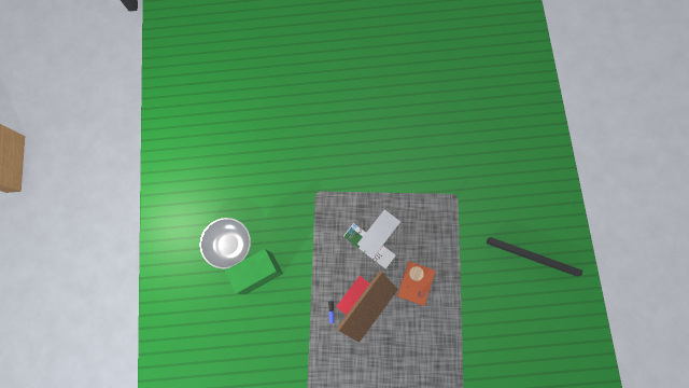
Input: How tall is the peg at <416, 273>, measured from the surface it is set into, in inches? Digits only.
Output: 0.3
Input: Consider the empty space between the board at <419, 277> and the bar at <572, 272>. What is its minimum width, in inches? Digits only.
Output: 4.9
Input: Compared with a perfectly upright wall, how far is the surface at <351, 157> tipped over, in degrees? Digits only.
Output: 90
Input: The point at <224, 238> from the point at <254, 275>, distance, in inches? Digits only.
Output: 5.7
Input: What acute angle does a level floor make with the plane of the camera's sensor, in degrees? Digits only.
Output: 13
